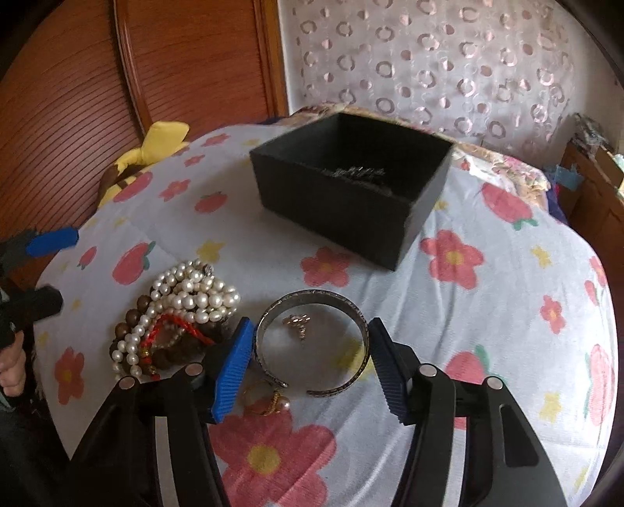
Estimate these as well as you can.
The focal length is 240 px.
Operator: what depth is pixel (x=449, y=215) at
Options: 11.0 centimetres | 18.9 centimetres
Robot: 18.9 centimetres
Operator: what depth is pixel (x=251, y=268) at
Options: 11.4 centimetres | 23.9 centimetres | 16.5 centimetres | 7.9 centimetres
Robot: 16.5 centimetres
Operator: what depth is pixel (x=185, y=401) at
Options: 2.7 centimetres | 5.8 centimetres
Robot: 5.8 centimetres
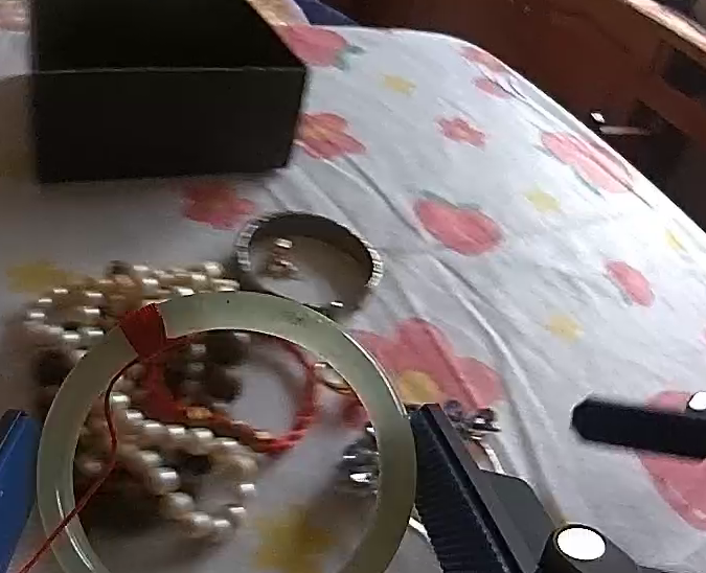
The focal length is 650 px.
Operator: what depth is pixel (x=493, y=532) at
Options: 15.7 centimetres | 8.5 centimetres
Robot: 8.5 centimetres
Operator: what depth is pixel (x=515, y=459) at
Options: 12.8 centimetres | 22.7 centimetres | 40.3 centimetres
Robot: 22.7 centimetres
Operator: what depth is pixel (x=278, y=462) at
Options: 20.0 centimetres | 9.2 centimetres
Robot: 20.0 centimetres
